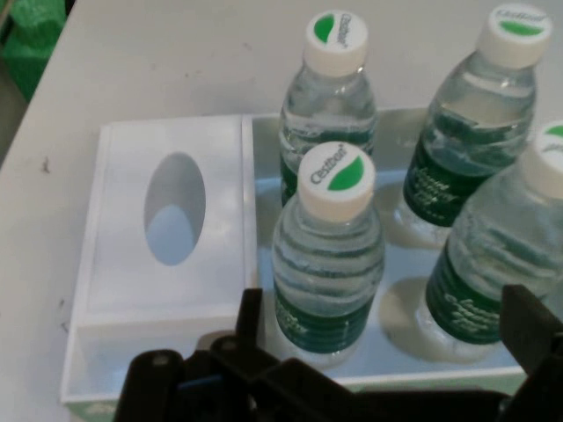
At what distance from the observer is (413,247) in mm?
408

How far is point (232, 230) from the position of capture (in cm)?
33.3

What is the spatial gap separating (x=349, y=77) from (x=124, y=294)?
176 mm

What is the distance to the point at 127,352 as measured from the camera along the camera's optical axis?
1.042ft

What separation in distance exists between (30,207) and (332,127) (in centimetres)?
28.0

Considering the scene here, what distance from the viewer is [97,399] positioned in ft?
0.906

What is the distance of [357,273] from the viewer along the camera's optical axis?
25.8cm

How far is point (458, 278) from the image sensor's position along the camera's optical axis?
293 millimetres

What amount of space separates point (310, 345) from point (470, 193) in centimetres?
13.9

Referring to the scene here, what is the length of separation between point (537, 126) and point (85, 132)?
1.319 feet

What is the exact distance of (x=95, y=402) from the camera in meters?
0.280

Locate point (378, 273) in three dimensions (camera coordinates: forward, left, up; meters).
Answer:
(0.273, -0.050, -0.033)

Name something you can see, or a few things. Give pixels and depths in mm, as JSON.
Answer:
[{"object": "box", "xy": [177, 212], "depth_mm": 426}]

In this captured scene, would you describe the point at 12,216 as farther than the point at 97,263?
Yes

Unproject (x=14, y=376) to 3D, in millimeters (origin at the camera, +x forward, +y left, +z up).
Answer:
(366, 182, -114)

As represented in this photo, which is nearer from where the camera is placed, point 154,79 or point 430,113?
point 430,113

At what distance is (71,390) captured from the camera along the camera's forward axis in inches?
11.10

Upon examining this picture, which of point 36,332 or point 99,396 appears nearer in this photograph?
point 99,396
